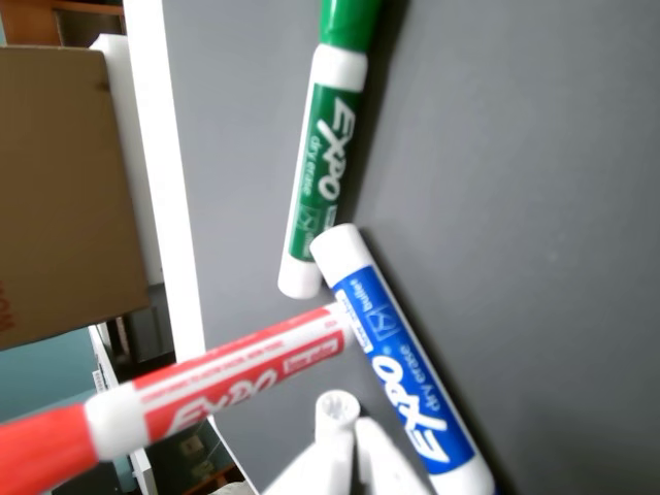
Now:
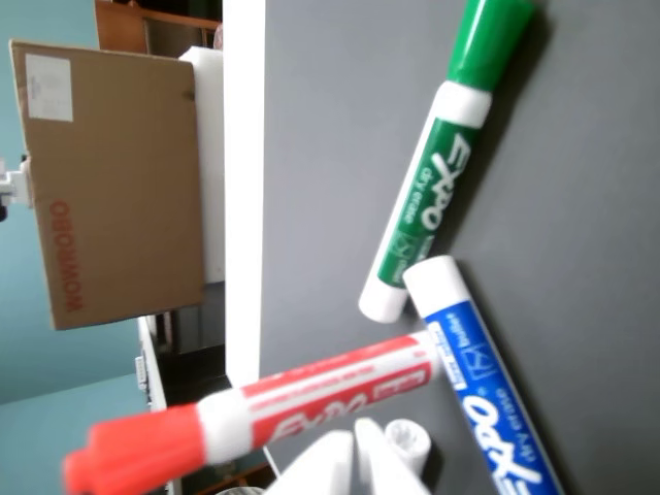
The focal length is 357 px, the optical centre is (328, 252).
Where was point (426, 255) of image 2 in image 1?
[331, 226]
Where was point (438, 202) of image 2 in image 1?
[332, 171]
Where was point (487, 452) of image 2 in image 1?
[397, 407]
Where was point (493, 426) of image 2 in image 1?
[399, 382]
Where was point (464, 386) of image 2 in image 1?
[371, 348]
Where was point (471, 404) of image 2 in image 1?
[379, 364]
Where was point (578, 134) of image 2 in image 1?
[442, 89]
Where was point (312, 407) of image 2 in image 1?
[215, 390]
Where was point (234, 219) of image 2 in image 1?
[162, 213]
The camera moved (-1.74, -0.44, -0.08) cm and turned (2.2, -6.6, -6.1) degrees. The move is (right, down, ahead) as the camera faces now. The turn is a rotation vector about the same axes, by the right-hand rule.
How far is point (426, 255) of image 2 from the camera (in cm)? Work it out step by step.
In image 1: (331, 226)
Lens distortion: small
Without the rotation = (331, 226) rotated by (-2.2, 6.6, 6.1) degrees = (374, 242)
Disparity in x = 374 - 426 = -52 px
Pixels from centre = 374 - 328 = 46 px
Depth = (focal length · move right - pixels from centre · move ahead) / disparity = (357 · (-1.74) - 46 · (-0.08)) / (-52) = (-621.18 - (-3.68)) / (-52) = -617.5 / (-52) = 11.9 cm
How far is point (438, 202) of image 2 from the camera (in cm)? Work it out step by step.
In image 1: (332, 171)
Lens distortion: small
Without the rotation = (332, 171) rotated by (-2.2, 6.6, 6.1) degrees = (381, 188)
Disparity in x = 381 - 438 = -57 px
Pixels from centre = 381 - 328 = 53 px
Depth = (focal length · move right - pixels from centre · move ahead) / disparity = (357 · (-1.74) - 53 · (-0.08)) / (-57) = (-621.18 - (-4.24)) / (-57) = -616.94 / (-57) = 10.8 cm
